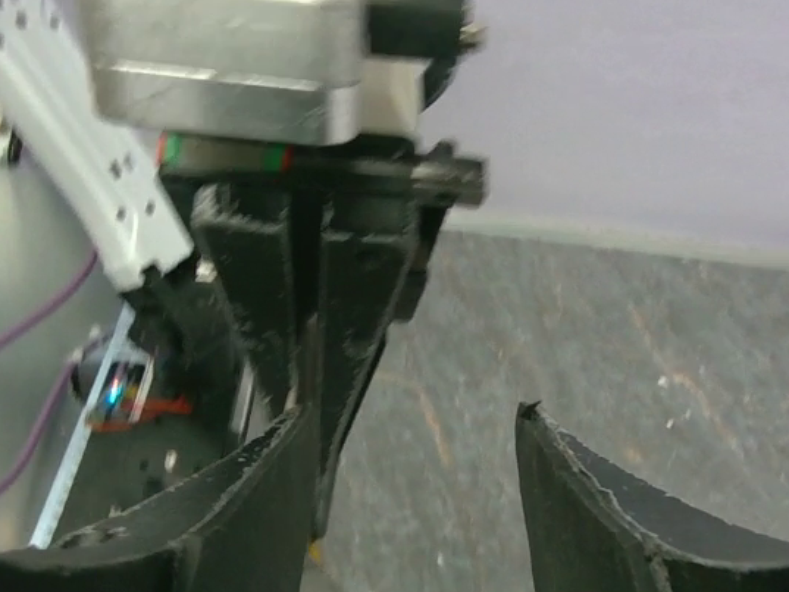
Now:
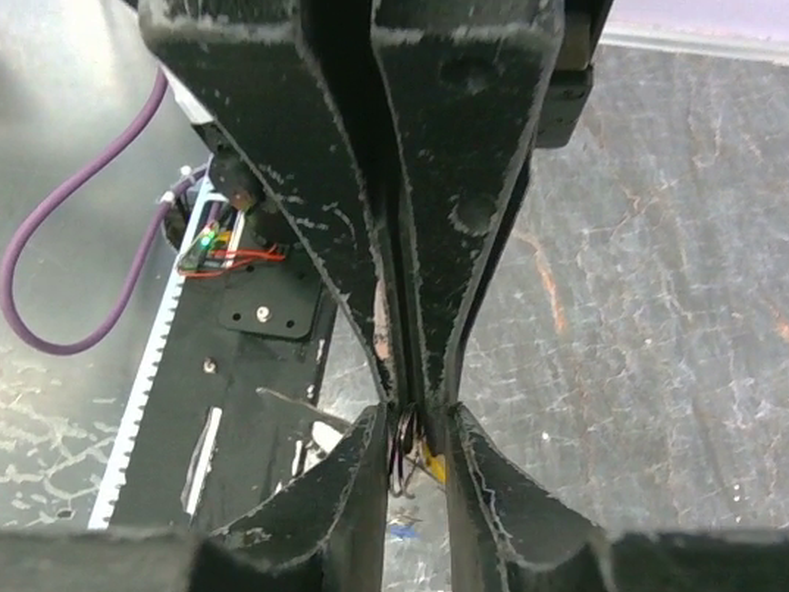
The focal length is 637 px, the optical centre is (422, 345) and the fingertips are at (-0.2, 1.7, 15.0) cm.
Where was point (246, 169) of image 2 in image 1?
[170, 325]
